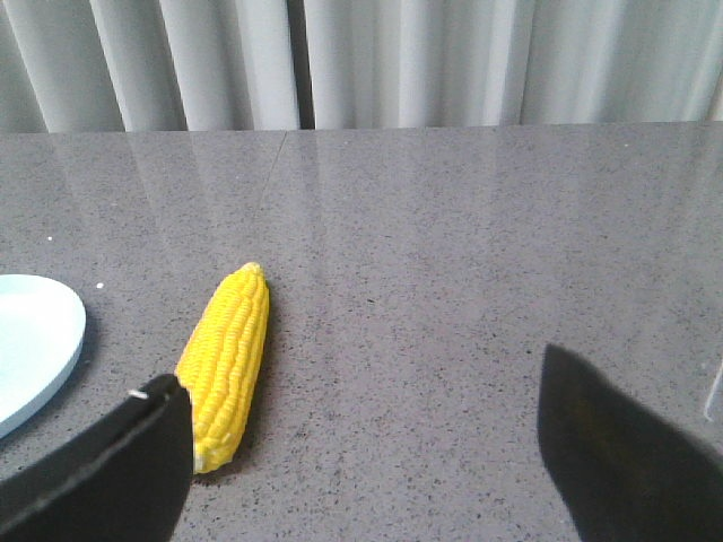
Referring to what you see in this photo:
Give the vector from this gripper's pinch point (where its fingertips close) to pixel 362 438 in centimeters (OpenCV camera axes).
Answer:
(-0.1, 7.9, 22.4)

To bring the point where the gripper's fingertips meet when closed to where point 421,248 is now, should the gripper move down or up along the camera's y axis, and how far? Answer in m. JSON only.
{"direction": "up", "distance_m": 0.040}

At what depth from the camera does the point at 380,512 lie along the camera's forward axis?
302 mm

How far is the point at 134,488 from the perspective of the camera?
9.0 cm

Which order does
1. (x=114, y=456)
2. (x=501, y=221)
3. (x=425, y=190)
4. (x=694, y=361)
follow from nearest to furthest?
(x=114, y=456) < (x=694, y=361) < (x=501, y=221) < (x=425, y=190)

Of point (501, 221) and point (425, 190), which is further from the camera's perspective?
point (425, 190)

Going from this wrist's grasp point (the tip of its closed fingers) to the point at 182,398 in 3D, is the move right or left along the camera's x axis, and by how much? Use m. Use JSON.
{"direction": "left", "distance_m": 0.037}

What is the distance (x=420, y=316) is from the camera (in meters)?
0.431

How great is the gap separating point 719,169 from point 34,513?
0.702 m

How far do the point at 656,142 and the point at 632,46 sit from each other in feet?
0.406

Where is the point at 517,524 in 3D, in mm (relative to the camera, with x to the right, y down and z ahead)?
(84, 140, 294)

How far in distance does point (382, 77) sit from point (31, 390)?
1.772 ft

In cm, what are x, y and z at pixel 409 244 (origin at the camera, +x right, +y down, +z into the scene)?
(4.8, -1.2, 51.4)

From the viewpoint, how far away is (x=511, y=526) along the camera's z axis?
29.3 centimetres

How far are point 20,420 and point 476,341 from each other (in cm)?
30.5

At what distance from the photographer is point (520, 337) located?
40.8 cm

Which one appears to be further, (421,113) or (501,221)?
(421,113)

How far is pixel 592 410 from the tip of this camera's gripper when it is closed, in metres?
0.043

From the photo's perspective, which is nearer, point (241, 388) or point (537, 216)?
point (241, 388)

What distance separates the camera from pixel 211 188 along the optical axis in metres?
0.622

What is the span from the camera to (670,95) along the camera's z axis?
711 millimetres

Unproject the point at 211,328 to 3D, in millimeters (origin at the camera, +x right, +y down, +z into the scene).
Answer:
(-94, 45, 359)

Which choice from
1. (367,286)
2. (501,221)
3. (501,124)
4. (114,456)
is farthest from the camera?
(501,124)

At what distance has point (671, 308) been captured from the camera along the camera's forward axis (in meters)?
0.427

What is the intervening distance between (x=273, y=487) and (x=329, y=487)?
0.031 metres

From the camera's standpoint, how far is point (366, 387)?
37.4 centimetres
